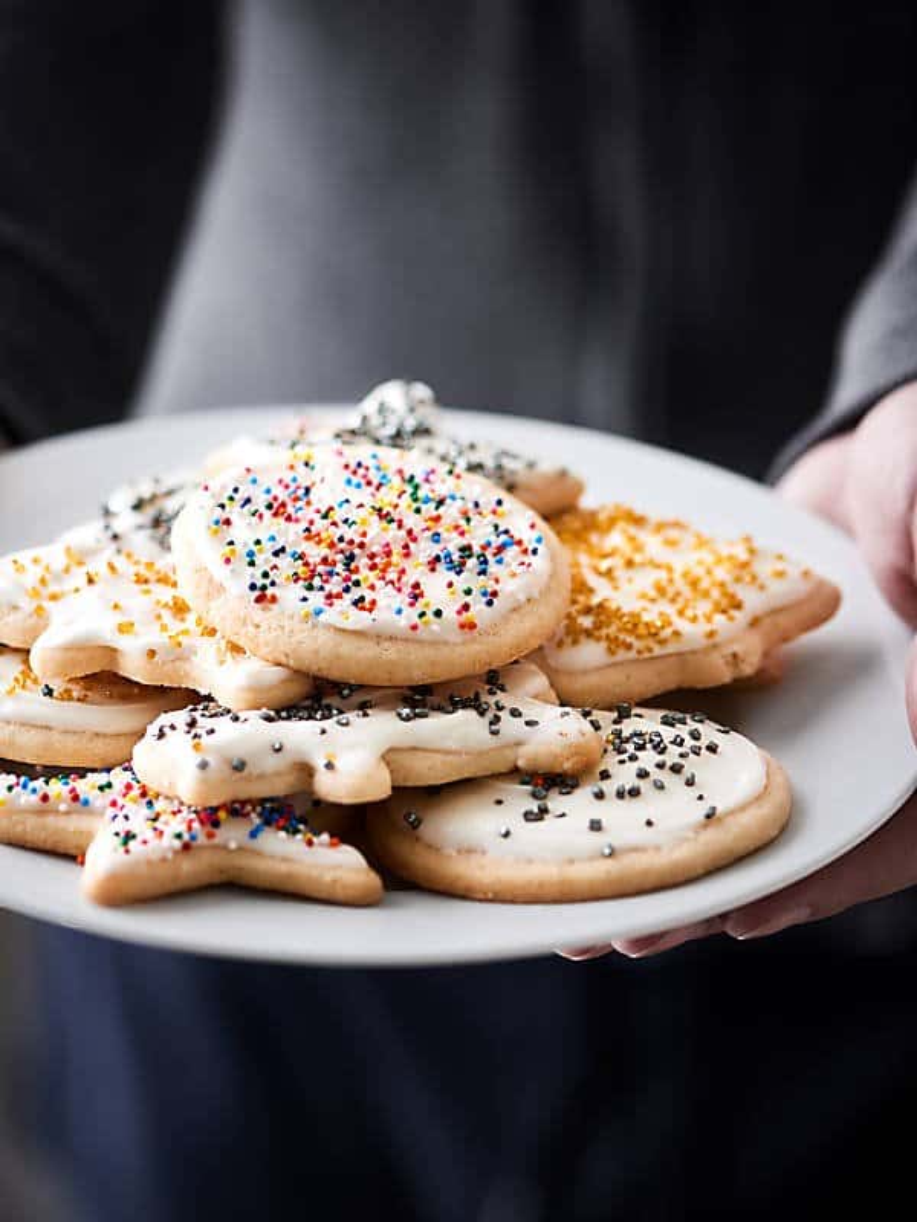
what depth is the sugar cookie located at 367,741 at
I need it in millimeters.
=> It's roughly 411mm from the lens.
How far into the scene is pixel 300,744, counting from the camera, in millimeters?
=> Maybe 410mm.
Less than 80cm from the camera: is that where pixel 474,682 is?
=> yes
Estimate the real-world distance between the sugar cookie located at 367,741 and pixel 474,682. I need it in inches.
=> I'd say 1.4in.
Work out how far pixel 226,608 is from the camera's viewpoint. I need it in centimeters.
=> The depth is 43.2cm.
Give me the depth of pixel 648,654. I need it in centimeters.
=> Roughly 46.2cm from the viewpoint.
